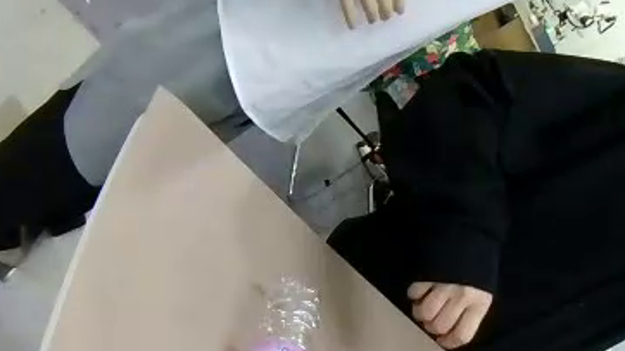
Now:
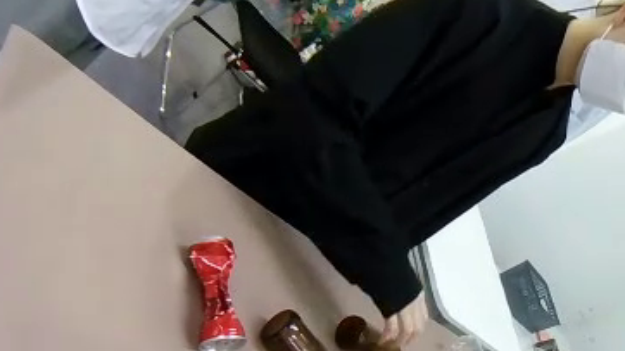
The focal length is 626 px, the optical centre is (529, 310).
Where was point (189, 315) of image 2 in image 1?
out of view
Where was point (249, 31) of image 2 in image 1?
[388, 126]
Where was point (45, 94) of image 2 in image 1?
[193, 174]
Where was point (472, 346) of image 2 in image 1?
out of view
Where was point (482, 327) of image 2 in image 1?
out of view
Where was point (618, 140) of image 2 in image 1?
out of view
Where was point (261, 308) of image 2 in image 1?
out of view
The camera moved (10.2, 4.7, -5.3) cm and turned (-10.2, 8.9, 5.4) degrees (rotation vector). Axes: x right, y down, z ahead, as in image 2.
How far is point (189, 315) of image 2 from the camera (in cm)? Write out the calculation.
Same point in image 1: out of view, so can't triangulate
Depth: about 59.7 cm
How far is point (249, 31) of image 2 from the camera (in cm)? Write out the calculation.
Same point in image 1: (388, 126)
Lens distortion: too large to triangulate
Depth: about 177.5 cm
